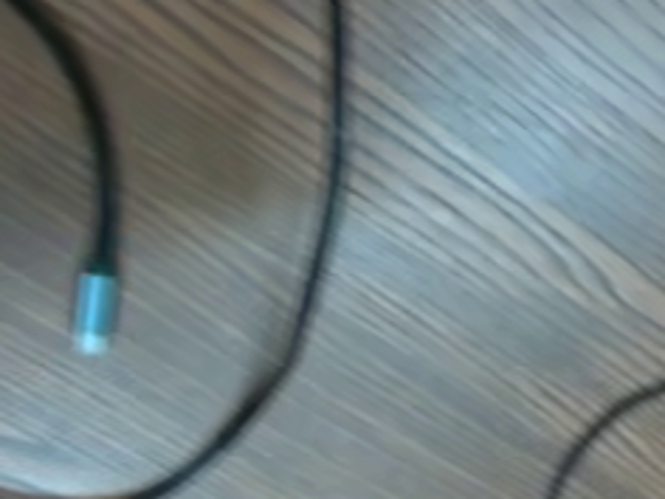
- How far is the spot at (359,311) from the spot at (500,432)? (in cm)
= 7.1
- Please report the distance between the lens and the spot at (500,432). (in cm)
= 33.0
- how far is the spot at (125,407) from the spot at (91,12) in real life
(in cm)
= 12.5
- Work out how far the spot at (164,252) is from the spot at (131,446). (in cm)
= 6.9
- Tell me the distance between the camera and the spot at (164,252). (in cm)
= 30.8
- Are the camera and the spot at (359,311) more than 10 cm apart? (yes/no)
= yes
